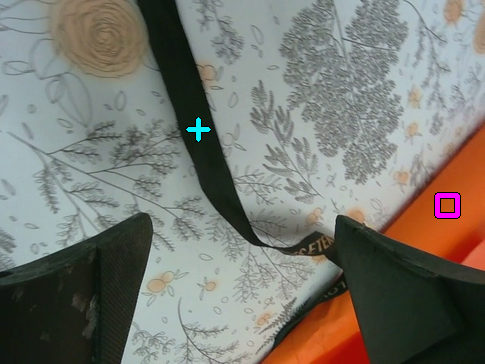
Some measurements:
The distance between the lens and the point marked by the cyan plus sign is 17.4 centimetres.
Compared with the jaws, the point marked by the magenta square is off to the right.
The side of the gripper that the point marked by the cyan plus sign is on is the left.
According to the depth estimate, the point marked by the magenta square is 27.7 centimetres from the camera.
